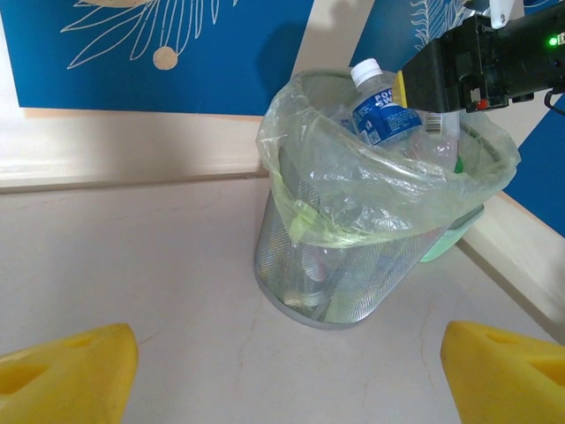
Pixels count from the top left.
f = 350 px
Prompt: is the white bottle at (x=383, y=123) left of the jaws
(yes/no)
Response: no

